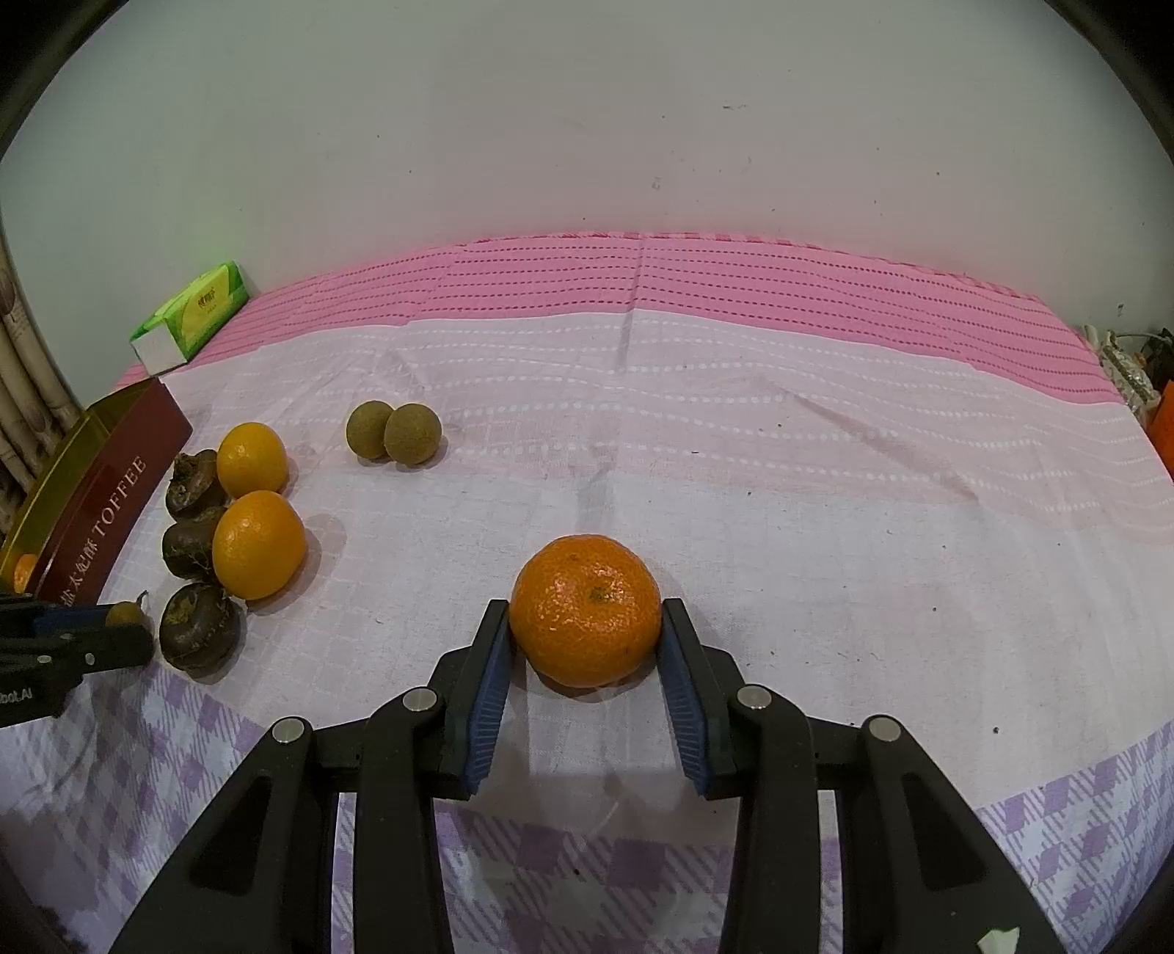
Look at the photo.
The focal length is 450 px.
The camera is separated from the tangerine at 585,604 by 4.0 inches.
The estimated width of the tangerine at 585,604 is 1.4 inches.
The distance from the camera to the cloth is 5.7 inches.
